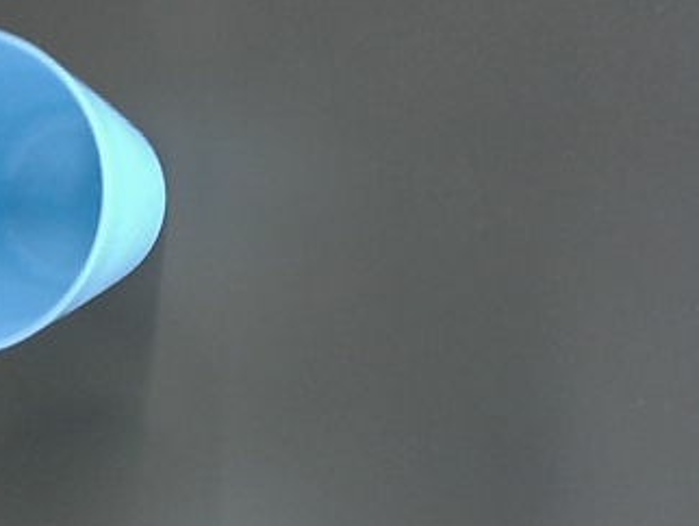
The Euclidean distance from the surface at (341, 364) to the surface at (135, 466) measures 7.0 centimetres.
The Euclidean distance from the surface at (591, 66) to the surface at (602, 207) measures 4.1 centimetres.
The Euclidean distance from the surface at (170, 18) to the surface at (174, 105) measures 2.7 centimetres.
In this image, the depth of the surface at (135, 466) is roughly 30.7 centimetres.
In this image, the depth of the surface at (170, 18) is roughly 30.1 centimetres.
